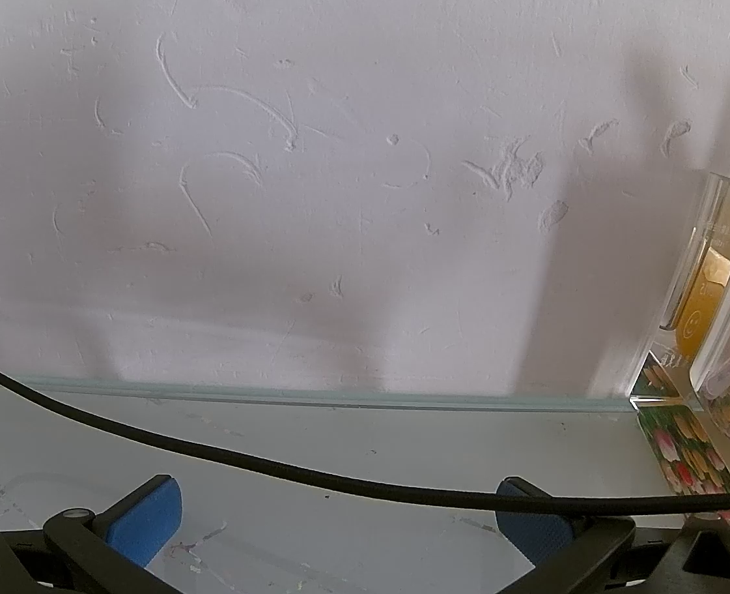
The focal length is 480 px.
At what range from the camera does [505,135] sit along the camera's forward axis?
26.0cm

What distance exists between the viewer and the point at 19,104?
220 mm

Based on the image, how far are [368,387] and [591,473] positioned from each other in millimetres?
180

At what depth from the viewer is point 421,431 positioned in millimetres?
330

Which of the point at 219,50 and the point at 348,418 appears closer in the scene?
the point at 219,50

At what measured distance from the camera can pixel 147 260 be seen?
11.01 inches

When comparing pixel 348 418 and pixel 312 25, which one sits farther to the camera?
pixel 348 418

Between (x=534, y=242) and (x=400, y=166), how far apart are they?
0.10 metres

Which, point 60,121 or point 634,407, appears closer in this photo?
point 60,121

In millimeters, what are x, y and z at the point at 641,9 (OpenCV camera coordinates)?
(166, -181, 218)

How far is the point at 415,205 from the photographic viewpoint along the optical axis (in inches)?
10.96

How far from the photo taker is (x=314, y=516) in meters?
0.26

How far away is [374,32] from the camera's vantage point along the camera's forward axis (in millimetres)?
228

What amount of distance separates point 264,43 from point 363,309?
173mm

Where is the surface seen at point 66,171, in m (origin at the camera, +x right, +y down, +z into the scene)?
(-0.178, -0.083, 0.245)

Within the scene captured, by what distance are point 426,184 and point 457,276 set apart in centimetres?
6.4

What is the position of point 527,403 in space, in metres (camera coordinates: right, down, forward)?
(0.130, 0.081, 0.362)

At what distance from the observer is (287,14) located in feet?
0.72

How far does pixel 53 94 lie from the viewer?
0.22m

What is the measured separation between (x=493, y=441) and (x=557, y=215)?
16.4 cm

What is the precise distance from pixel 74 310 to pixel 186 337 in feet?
0.28
